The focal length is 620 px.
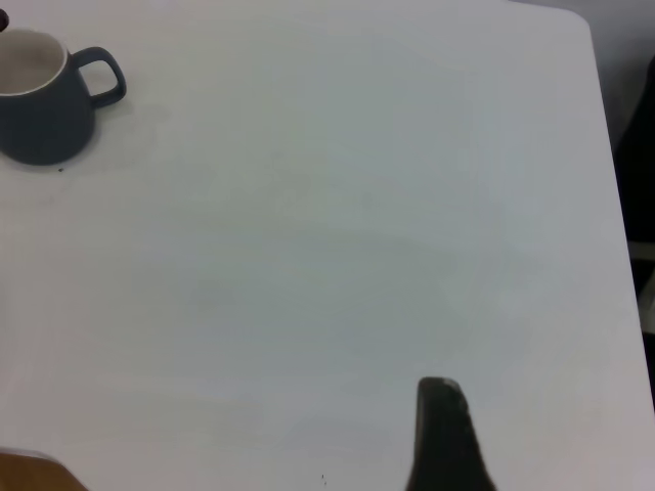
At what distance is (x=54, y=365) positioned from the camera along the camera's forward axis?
47.0 cm

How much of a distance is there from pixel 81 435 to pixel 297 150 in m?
0.305

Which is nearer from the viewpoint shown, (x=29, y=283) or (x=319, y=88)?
(x=29, y=283)

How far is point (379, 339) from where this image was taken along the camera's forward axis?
50.1 cm

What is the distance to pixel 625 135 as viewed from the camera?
3.034 feet

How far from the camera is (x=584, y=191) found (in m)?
0.592

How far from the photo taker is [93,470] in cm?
43.6

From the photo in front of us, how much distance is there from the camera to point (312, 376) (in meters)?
0.481

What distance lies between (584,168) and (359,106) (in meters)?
0.226

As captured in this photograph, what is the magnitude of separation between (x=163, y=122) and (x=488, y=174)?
12.30 inches

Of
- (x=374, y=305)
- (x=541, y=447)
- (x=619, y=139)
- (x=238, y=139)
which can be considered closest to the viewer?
(x=541, y=447)

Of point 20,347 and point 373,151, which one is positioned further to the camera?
point 373,151

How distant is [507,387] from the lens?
1.609 ft

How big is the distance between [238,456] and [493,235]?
289 millimetres

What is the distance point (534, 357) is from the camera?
50.5 cm

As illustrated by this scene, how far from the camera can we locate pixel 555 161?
60.7 cm

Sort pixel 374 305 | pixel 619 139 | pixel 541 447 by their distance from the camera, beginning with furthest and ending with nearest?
pixel 619 139
pixel 374 305
pixel 541 447

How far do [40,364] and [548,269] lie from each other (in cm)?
42.0

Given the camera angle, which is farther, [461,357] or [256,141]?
[256,141]

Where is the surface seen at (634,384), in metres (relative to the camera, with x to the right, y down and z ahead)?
(0.248, 0.106, 0.501)

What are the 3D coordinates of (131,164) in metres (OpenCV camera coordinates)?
(-0.172, -0.078, 0.566)

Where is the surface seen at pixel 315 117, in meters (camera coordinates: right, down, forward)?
(-0.006, -0.131, 0.611)

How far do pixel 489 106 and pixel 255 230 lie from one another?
278 mm
